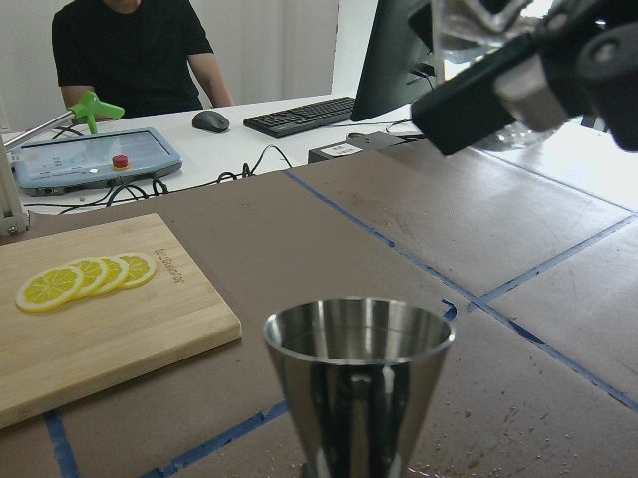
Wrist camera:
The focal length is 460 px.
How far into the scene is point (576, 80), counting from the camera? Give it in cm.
Close to 11 centimetres.
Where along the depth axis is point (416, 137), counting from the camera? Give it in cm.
Looks like 115 centimetres.
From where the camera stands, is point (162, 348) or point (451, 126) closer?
The nearer one is point (451, 126).
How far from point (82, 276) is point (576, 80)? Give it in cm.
My estimate is 44 centimetres.
